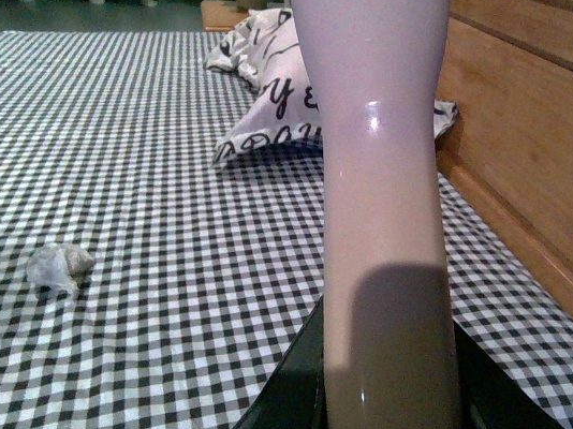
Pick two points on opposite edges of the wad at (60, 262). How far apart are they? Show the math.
True span ~ 5.3 cm
Opposite edges: (48, 287), (70, 244)
Span in pixels = sqrt((70 - 48)**2 + (287 - 244)**2) = 48 px
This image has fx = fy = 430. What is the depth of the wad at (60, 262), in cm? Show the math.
Depth = focal length * true span / span in pixels = 430 * 5.3 / 48 = 47.5 cm
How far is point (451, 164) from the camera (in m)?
0.77
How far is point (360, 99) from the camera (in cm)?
8.8
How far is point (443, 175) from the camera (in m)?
0.79
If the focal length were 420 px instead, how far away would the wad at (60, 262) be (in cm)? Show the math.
Depth = focal length * true span / span in pixels = 420 * 5.3 / 48 = 46.4 cm
